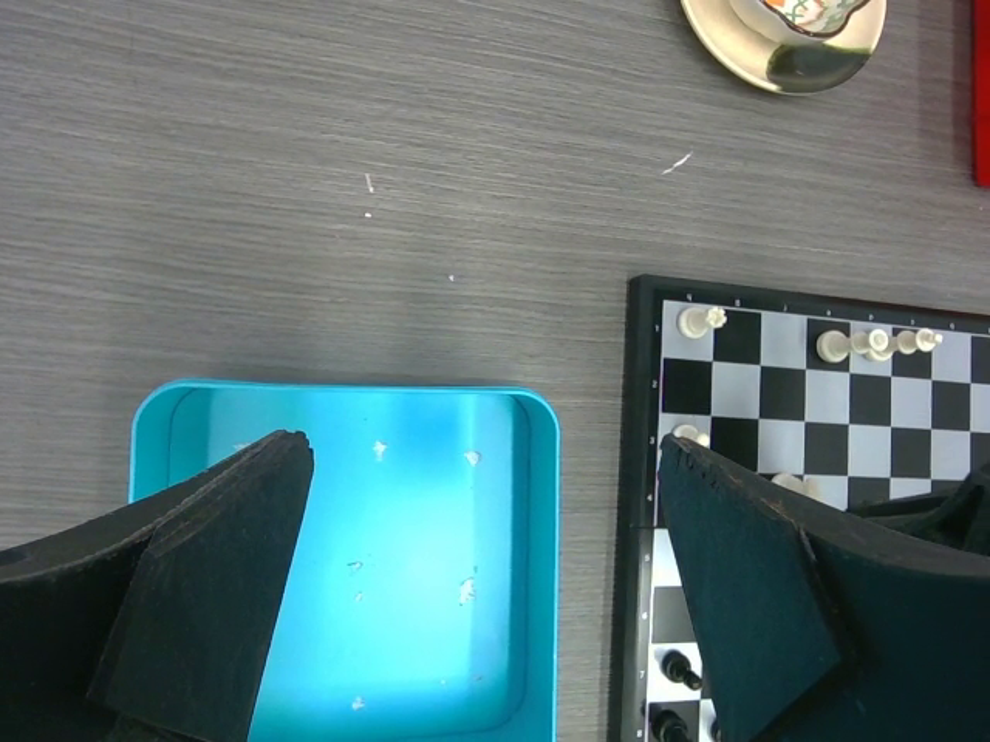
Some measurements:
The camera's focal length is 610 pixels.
If the blue bin @ 418,625 stays put, which way does the white pawn @ 696,320 go to reach it, right or left?
A: right B: left
Answer:
B
What sideways direction in this view does the board @ 894,428 need to be moved for it to be in line with the gripper?
A: left B: right
Answer:
A
With the white pawn @ 696,320 as the fixed target, is the blue bin @ 418,625 moved down or up in the image?
A: up B: down
Answer:
A
